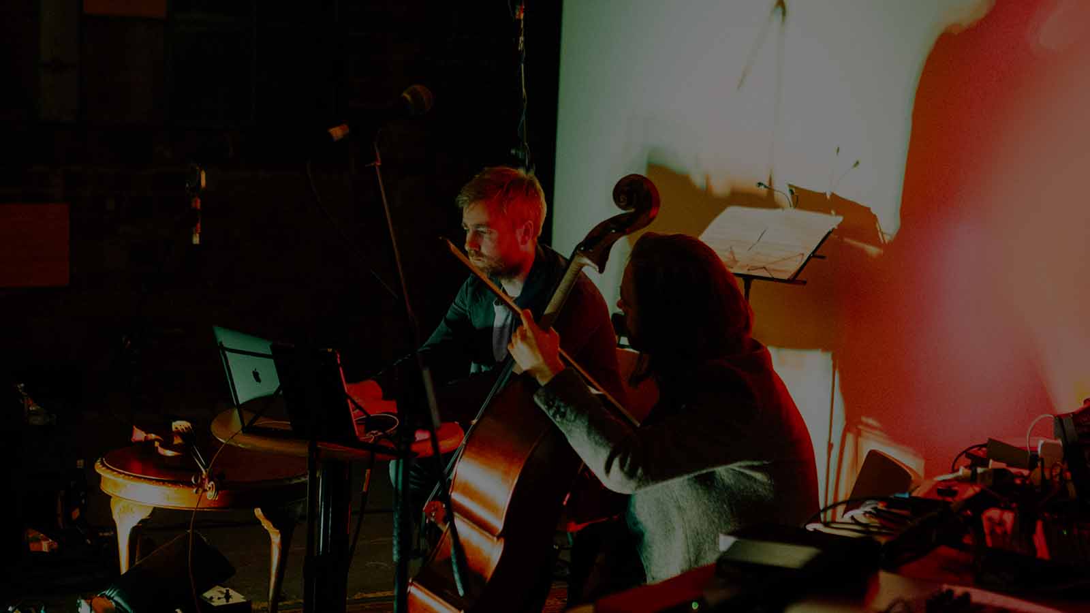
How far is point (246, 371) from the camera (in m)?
2.441
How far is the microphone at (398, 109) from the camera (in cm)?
193.0
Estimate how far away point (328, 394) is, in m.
2.178
